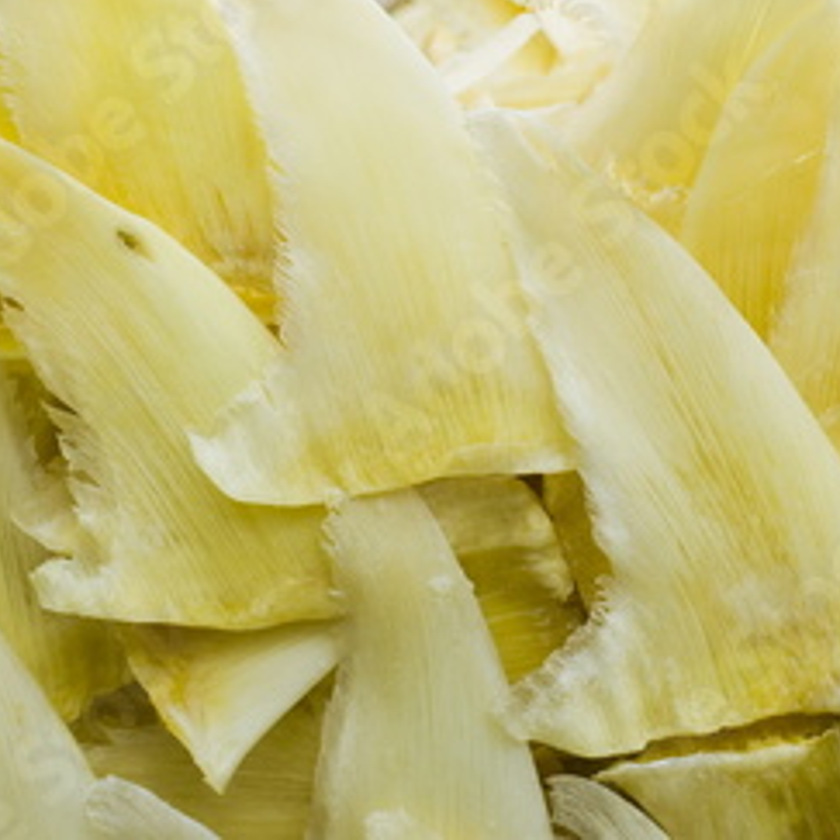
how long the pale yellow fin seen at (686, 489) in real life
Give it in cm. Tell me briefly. Roughly 19.9cm at its longest.
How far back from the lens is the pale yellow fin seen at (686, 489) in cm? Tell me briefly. I'd say 91.7cm.
